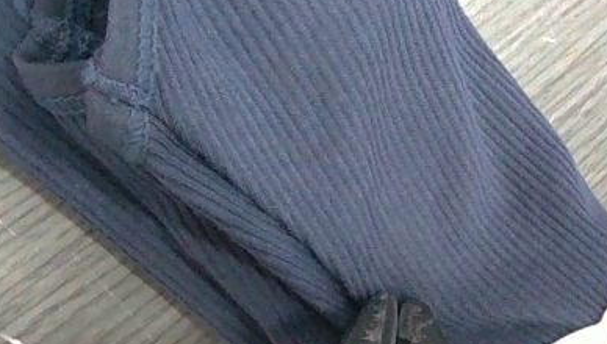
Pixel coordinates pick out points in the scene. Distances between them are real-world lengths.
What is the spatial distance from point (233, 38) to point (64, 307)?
0.185 ft

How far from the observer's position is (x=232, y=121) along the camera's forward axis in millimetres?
120

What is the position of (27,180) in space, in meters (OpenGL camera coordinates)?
(-0.046, -0.002, -0.122)

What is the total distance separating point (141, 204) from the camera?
125mm

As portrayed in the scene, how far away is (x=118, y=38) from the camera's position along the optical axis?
0.377ft

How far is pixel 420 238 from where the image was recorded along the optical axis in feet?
0.452

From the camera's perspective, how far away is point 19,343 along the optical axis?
12.3 centimetres

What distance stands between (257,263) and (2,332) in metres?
0.045

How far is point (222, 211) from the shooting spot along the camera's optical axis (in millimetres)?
122

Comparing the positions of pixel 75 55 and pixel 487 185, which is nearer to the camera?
pixel 75 55

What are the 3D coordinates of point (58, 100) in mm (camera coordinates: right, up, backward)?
(-39, 11, -116)

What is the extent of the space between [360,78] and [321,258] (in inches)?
1.36

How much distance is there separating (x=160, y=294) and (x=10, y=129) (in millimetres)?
39

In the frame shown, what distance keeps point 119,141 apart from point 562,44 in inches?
4.39

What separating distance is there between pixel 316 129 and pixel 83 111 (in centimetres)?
3.9

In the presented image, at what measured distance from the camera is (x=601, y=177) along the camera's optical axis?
0.176 metres

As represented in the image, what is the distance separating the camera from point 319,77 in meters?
0.125

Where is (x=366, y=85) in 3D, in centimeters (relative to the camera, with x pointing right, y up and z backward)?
(1.2, 1.6, -12.8)

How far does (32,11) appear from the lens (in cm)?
11.8

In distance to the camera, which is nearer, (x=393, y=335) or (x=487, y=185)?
(x=393, y=335)

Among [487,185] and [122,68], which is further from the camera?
[487,185]
